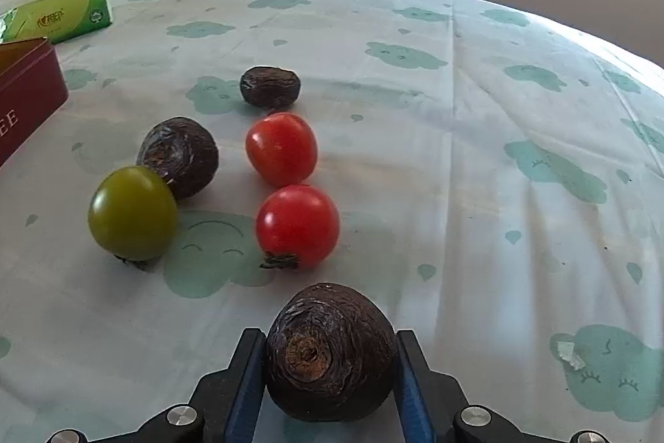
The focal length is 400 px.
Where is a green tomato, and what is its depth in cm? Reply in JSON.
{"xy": [132, 213], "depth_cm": 13.1}
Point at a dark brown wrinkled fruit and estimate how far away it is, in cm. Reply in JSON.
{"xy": [330, 360], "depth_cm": 10.0}
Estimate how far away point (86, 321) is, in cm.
13.3
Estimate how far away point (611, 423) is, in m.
0.11
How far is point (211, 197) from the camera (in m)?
0.18
